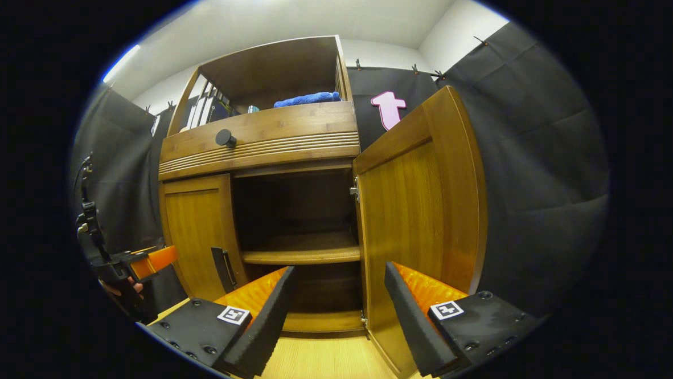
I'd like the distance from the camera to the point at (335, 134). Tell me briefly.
Roughly 34.2 cm.
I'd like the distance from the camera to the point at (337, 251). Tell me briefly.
Roughly 41.8 cm.
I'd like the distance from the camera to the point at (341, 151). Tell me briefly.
Roughly 33.7 cm.
